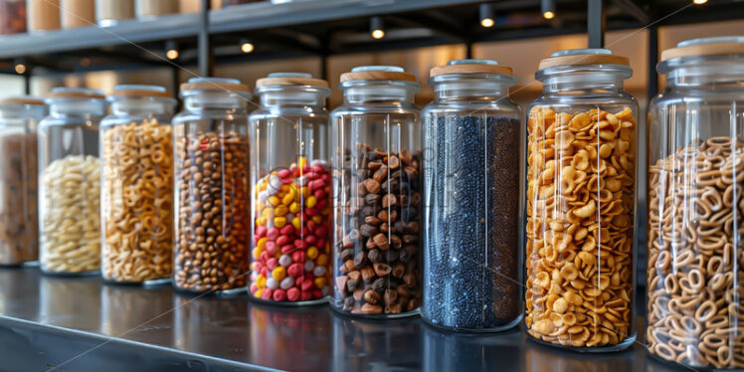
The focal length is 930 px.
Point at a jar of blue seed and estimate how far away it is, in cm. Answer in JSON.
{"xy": [470, 199], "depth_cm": 95.0}
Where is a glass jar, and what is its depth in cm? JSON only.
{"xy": [582, 204], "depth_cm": 88.5}
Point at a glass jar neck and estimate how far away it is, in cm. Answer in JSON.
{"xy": [379, 93], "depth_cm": 103.6}
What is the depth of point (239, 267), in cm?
115.0
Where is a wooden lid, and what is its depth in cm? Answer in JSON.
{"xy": [583, 58], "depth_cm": 88.4}
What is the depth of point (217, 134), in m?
1.136
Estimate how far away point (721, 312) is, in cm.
82.4
